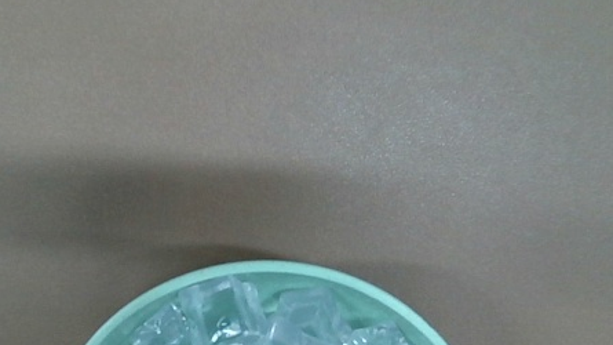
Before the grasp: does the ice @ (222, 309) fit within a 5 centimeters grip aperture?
Yes.
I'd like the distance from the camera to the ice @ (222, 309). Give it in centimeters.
~17.1 centimeters.
